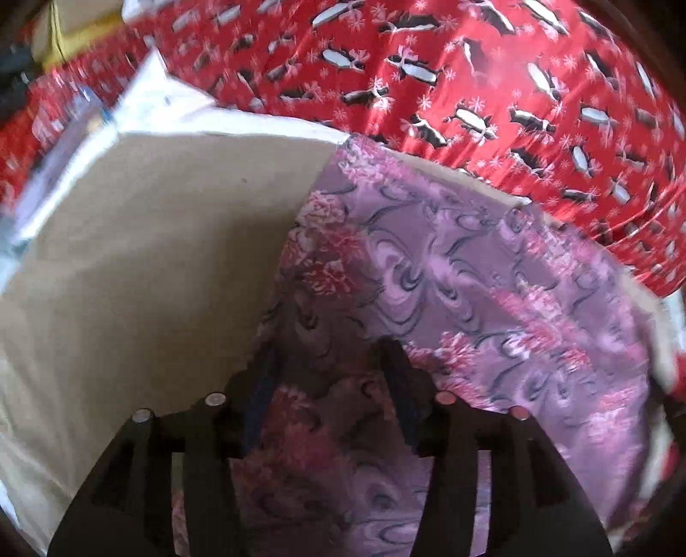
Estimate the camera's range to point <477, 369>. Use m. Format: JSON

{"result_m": 0.112}

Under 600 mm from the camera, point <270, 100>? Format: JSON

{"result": true}

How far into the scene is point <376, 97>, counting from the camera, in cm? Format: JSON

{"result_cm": 24.0}

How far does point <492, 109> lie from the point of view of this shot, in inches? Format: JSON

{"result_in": 7.7}

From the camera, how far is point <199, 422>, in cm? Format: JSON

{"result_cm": 6.2}

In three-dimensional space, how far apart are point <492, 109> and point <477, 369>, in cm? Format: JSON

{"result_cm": 25.8}

